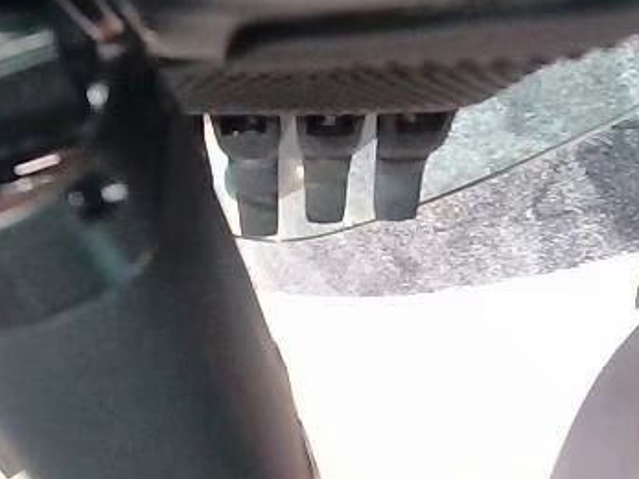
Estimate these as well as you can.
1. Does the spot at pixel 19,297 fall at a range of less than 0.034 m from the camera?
no
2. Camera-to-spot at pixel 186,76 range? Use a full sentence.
The estimated depth of the spot at pixel 186,76 from the camera is 0.064 m.
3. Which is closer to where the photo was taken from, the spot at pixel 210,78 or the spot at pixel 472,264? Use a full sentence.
Between the spot at pixel 472,264 and the spot at pixel 210,78, the nearer to the camera turns out to be the spot at pixel 210,78.
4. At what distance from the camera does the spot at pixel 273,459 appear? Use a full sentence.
From the viewpoint of this photo, the spot at pixel 273,459 is 0.085 m away.
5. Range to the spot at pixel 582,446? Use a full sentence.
The spot at pixel 582,446 is at a depth of 0.222 m.
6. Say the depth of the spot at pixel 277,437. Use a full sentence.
The depth of the spot at pixel 277,437 is 0.086 m.
